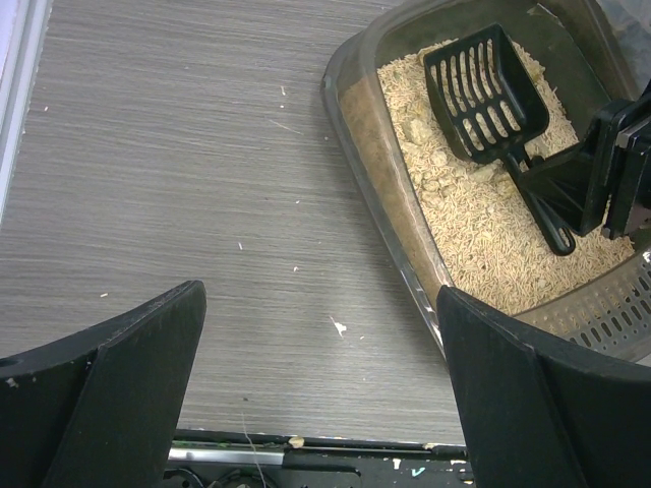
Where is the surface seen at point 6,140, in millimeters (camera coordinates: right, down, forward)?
(-304, -100, 374)

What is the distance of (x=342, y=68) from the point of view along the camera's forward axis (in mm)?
316

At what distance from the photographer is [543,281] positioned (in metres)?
0.381

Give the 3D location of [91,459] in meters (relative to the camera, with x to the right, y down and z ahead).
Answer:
(-0.047, 0.042, 0.078)

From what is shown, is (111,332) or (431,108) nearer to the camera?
(111,332)

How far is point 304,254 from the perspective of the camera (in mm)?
380

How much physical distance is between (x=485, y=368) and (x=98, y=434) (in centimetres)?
9.2

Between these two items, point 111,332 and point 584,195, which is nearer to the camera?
point 111,332

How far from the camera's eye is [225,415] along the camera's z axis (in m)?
0.352

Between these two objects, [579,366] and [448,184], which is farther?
[448,184]

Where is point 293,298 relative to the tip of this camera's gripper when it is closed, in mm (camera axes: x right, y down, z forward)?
(-28, 32, 223)

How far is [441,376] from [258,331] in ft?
0.580

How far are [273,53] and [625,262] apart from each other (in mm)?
383

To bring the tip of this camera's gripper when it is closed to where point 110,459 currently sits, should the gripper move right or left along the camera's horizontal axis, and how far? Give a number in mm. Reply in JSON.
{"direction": "left", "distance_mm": 44}

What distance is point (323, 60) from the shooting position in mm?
414

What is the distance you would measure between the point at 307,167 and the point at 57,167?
0.238 m

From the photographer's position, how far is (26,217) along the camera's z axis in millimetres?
364

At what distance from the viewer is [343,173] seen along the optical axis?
39.6 cm

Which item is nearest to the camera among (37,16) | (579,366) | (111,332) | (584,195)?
(579,366)

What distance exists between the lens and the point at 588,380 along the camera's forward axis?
0.064 metres

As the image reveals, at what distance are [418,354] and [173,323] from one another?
30.0 cm

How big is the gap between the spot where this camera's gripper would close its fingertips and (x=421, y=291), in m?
0.183

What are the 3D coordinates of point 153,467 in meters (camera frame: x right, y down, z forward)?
(-0.046, 0.059, 0.105)

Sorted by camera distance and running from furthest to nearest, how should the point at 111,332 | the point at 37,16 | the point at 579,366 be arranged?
the point at 37,16 → the point at 111,332 → the point at 579,366

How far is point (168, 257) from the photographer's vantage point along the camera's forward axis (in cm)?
36.9

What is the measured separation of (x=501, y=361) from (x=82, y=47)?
0.472 meters

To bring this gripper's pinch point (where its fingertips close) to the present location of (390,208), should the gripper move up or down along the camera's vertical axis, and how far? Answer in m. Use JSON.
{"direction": "up", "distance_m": 0.046}
